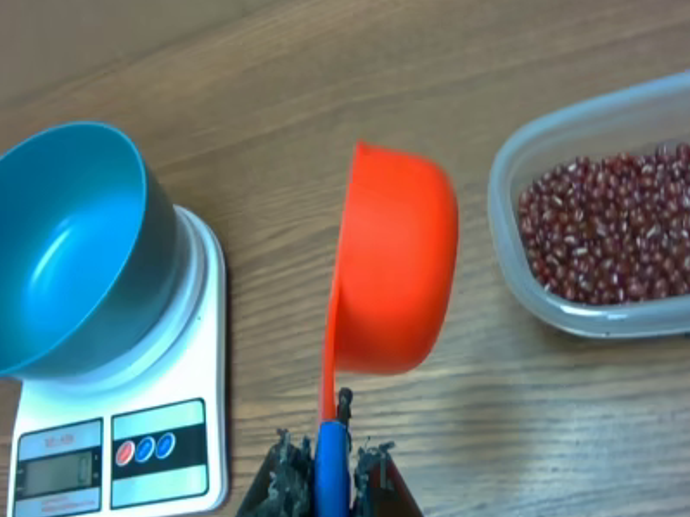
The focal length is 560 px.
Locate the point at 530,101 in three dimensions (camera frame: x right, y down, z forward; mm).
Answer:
(125, -106, 379)

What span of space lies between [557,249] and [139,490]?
10.62 inches

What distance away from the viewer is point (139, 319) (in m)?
0.324

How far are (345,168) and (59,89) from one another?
36.5cm

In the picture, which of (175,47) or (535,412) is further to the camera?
(175,47)

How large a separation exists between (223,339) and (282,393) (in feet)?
0.197

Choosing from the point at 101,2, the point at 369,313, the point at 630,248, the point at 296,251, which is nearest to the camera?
the point at 369,313

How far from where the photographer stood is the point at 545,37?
1.314ft

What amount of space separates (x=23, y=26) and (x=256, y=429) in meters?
0.458

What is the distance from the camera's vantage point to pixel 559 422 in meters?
0.282

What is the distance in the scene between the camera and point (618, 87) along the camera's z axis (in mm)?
361

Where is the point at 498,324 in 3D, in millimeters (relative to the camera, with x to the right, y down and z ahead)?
(87, 37, 316)

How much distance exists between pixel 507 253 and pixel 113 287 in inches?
7.72

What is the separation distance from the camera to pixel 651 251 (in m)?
0.256

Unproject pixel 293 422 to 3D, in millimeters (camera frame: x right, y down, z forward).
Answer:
(-31, 97, 330)

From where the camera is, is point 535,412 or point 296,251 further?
point 296,251

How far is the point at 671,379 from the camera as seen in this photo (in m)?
0.274

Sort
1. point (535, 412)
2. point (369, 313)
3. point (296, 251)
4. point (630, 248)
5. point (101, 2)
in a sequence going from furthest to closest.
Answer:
point (101, 2), point (296, 251), point (535, 412), point (630, 248), point (369, 313)

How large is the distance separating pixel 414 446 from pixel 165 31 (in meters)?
0.459

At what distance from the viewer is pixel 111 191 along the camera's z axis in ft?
1.292

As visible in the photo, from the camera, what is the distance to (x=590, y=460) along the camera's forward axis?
0.270m

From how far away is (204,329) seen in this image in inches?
13.91

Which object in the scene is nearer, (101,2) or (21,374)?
(21,374)
